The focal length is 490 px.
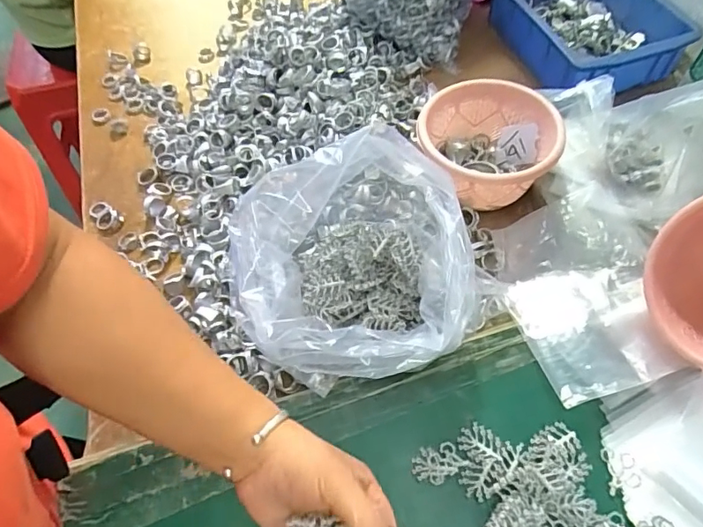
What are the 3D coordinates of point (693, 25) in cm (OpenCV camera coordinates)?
(43.5, -30.2, 62.5)

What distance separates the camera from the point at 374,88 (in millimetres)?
624

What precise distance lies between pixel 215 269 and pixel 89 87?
0.416m

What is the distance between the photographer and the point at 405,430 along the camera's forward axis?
422 mm

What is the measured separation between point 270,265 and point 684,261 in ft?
1.201

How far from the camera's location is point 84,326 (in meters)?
0.282

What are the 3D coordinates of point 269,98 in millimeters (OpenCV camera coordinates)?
(-105, -212, 631)

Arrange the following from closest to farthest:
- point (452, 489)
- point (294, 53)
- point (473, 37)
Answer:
point (452, 489) < point (294, 53) < point (473, 37)

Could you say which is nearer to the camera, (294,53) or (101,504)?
(101,504)

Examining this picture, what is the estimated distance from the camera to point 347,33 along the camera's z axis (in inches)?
27.28

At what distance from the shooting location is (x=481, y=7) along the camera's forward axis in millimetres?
741

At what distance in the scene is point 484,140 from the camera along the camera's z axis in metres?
0.588

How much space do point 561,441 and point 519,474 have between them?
1.86 inches

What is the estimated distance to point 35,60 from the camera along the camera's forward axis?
125.1cm

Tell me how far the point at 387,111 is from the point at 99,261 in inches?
16.21

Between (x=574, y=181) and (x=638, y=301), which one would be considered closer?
(x=638, y=301)

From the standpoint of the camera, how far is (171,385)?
29.7 centimetres

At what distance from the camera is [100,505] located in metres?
0.403

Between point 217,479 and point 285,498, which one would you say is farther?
point 217,479

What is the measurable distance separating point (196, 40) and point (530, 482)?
88.5 cm

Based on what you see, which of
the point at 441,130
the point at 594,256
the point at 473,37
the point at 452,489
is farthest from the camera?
the point at 473,37

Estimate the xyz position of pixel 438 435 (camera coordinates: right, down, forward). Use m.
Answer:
(0.074, 0.146, 0.417)

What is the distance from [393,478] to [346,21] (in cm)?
62.3
